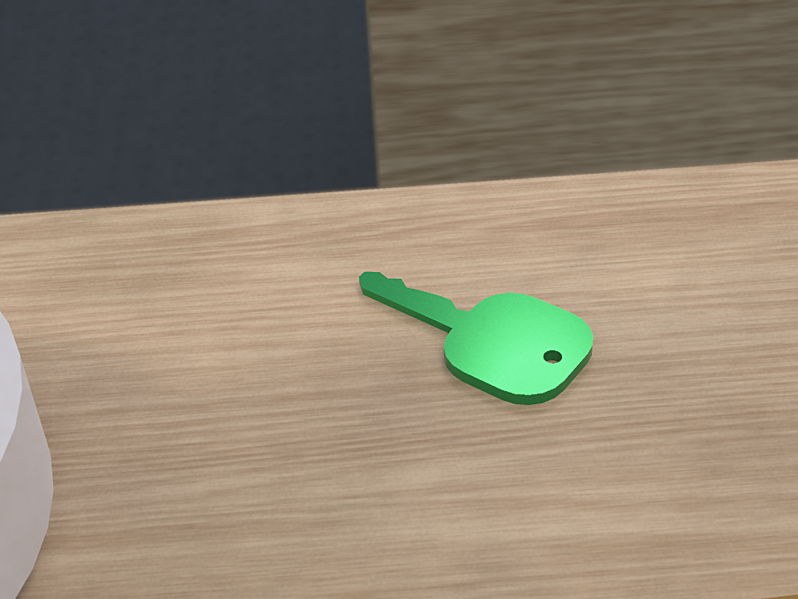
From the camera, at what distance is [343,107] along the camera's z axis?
6.499 feet

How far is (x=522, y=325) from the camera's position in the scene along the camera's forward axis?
292 mm

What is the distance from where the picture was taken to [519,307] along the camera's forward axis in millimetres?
296

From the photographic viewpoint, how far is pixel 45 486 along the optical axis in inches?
10.03

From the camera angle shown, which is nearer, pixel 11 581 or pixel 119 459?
pixel 11 581

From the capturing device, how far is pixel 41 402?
0.285 metres

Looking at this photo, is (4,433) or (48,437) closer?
(4,433)

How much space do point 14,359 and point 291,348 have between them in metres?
0.065

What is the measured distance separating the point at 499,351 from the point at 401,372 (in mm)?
21

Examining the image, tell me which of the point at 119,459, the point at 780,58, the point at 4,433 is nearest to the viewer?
the point at 4,433

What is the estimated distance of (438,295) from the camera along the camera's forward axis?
0.988 ft

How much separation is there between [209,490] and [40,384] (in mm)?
50

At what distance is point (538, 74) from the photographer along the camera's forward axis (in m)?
1.281

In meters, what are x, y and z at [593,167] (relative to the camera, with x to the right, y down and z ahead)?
(0.193, -0.130, 1.356)

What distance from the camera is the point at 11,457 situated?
23.5cm

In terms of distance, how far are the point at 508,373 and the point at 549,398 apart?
1.0 centimetres

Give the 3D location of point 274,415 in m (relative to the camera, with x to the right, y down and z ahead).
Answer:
(-0.025, 0.024, 0.279)

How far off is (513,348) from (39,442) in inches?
3.84

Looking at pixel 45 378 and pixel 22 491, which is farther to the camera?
pixel 45 378

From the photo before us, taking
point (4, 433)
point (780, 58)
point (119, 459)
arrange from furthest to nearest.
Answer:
point (780, 58) → point (119, 459) → point (4, 433)

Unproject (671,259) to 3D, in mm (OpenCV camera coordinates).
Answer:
(62, -9, 311)

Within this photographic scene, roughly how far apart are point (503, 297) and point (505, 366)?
0.071 feet

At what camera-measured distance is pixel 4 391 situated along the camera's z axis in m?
0.240
